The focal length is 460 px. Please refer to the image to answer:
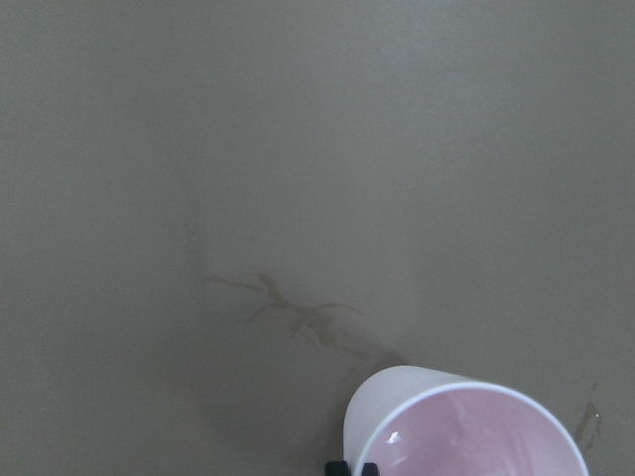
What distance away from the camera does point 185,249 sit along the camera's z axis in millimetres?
231

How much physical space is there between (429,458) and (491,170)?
0.154 meters

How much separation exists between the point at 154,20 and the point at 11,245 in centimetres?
14.0

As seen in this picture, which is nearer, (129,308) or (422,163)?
(129,308)

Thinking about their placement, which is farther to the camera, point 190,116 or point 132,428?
point 190,116

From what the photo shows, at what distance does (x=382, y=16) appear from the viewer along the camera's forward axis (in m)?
0.270

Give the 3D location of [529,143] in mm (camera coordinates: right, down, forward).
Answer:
(121, -56, 263)

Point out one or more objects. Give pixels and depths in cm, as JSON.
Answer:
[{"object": "cup", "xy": [466, 427], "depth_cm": 21.2}]

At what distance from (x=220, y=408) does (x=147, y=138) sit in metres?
0.141

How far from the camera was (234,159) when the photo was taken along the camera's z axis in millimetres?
243

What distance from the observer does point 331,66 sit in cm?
26.0

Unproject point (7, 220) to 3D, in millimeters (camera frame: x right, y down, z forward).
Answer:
(-152, -10, 225)

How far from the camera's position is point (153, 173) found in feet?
0.778

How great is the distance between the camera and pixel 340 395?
8.87 inches

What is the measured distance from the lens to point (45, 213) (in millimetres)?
227

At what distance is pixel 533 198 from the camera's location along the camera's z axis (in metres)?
0.257

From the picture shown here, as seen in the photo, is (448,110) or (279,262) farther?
(448,110)

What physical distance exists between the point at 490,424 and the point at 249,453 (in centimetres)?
11.1
